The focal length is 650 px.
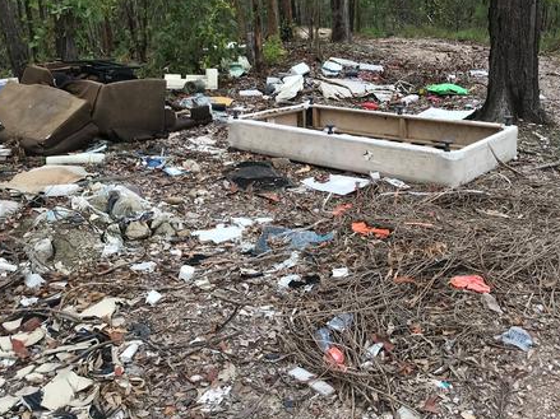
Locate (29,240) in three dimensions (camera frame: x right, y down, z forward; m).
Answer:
(-1.55, 0.19, 4.12)

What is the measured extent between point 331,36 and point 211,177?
7775 millimetres

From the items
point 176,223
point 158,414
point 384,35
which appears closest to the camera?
point 158,414

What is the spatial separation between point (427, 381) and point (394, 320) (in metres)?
0.48

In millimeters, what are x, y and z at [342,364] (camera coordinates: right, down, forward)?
(282, 700, 2909)

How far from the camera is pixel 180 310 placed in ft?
11.2

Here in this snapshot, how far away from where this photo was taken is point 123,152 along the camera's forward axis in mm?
6219

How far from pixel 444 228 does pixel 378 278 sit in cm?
74

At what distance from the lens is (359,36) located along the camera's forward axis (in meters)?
14.1

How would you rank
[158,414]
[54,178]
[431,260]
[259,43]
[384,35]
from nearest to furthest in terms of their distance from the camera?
[158,414] → [431,260] → [54,178] → [259,43] → [384,35]

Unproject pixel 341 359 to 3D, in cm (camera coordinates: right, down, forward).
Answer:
(28, 69, 295)

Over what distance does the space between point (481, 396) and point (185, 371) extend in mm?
1293

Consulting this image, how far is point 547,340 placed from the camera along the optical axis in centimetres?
304

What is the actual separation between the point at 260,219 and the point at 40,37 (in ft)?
19.1

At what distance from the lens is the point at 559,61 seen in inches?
440

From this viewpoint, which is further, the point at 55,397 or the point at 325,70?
the point at 325,70

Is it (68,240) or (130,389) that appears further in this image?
(68,240)

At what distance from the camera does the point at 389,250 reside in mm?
3856

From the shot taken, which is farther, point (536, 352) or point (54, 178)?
point (54, 178)

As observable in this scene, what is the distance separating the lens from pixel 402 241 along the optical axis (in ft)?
12.9

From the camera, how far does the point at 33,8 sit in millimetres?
10793

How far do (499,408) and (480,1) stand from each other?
53.0 ft

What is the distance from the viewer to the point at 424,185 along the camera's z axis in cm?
495
